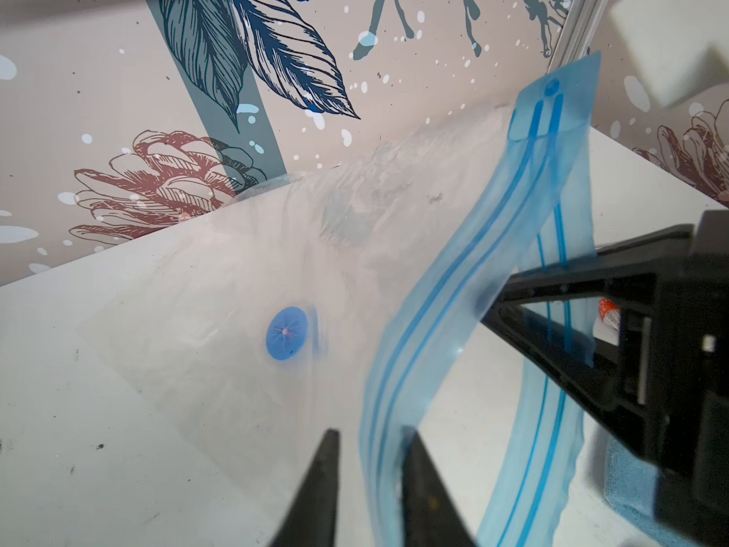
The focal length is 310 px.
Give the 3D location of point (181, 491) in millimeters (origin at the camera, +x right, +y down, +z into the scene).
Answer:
(-157, 174, 269)

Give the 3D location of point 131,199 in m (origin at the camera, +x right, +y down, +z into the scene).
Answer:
(-0.329, -0.098, 0.436)

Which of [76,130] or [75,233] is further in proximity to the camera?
[75,233]

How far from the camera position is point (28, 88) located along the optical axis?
12.71 inches

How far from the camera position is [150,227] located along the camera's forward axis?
0.472 m

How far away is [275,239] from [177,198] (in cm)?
17.3

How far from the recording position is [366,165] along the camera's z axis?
0.508 metres

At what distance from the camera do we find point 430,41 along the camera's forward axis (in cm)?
47.4

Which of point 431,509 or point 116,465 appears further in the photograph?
point 116,465

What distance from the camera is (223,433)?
0.958ft

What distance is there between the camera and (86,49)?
0.322 metres

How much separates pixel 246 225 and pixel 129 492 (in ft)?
0.978

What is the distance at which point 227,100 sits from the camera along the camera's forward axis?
0.410 meters

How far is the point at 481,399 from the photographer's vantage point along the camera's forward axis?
0.966 ft

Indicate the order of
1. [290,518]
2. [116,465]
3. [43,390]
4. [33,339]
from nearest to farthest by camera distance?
[290,518] < [116,465] < [43,390] < [33,339]

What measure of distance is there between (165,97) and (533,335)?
1.520ft

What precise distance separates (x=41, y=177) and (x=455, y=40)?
60.4cm
